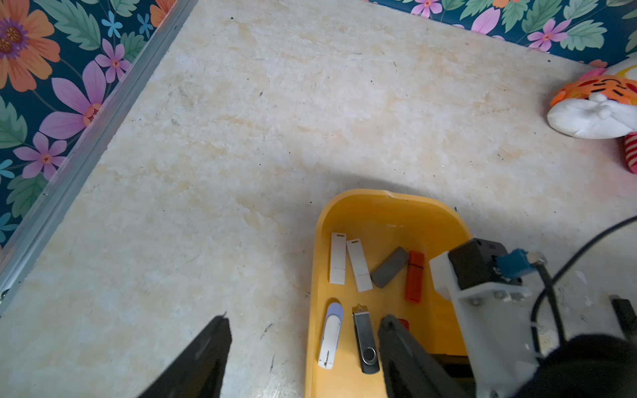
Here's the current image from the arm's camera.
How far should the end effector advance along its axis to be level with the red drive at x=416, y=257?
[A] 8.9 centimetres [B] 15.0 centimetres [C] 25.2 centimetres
B
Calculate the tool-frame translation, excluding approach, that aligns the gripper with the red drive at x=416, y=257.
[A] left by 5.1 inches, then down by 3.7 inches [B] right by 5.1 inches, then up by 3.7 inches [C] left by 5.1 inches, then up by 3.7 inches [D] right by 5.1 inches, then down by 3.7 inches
D
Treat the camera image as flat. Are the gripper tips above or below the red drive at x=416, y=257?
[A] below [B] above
A
